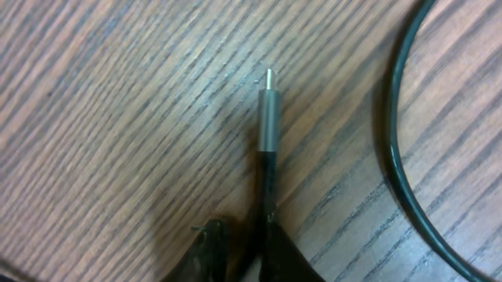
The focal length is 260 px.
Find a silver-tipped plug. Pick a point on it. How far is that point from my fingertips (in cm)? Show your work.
Where the fingertips would meet: at (248, 233), depth ≈ 9.5 cm
Silver-tipped plug: at (269, 102), depth ≈ 9.3 cm
Forward = object depth - fingertip depth = 9.3 - 9.5 = -0.2 cm
Right of the fingertips ≈ 0.8 cm
Down from the fingertips ≈ -4.9 cm
Distance = √(forward² + right² + down²) = √((-0.2)² + 0.8² + (-4.9)²) = 5.0 cm
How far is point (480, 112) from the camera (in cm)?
8.7
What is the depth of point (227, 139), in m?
0.097
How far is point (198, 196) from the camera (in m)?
0.100
